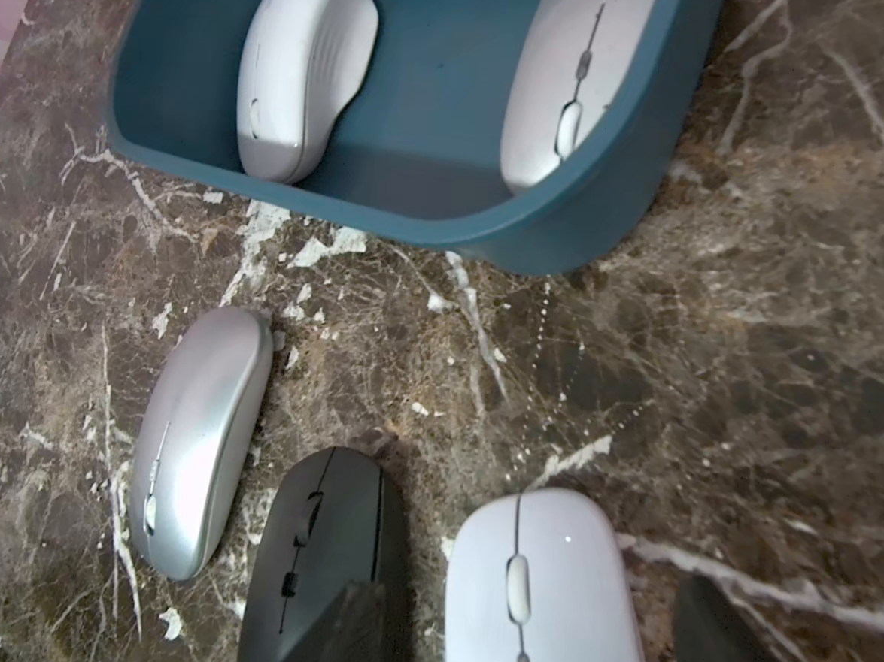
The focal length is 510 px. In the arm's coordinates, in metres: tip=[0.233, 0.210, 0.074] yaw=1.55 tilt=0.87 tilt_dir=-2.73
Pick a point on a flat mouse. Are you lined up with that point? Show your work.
Flat mouse: at (542, 649)
Spot straight below the gripper: (597, 577)
Error right in the image ≈ -0.015 m
Error up in the image ≈ -0.016 m
Image right, in the arm's axes = (cos(yaw), sin(yaw)) = (cos(1.55), sin(1.55)) = (0.021, 1.000)
Image up, in the arm's axes = (-sin(yaw), cos(yaw)) = (-1.000, 0.021)
Move = error right × image right + error up × image up = -0.015 × (0.021, 1.000) + (-0.016) × (-1.000, 0.021) = (0.016, -0.015) m
Target = tip + move = (0.233, 0.210) + (0.016, -0.015) = (0.249, 0.195) m
Length of the move = √(0.016² + (-0.015)²) = 0.022 m
Lined up (within 0.02 m)? 0.022 ≥ 0.02, so no
